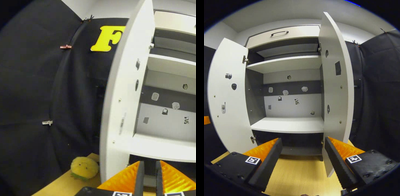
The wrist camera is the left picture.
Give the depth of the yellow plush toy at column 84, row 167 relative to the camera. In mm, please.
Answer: 628 mm, roughly.
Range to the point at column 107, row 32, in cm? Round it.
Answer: Close to 84 cm.
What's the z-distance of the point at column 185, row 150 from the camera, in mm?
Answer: About 374 mm.
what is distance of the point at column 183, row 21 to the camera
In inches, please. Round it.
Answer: The camera is 11 in from the point at column 183, row 21.
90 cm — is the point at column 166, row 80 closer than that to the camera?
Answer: Yes.
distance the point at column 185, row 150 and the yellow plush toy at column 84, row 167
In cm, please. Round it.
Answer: Roughly 59 cm in a straight line.
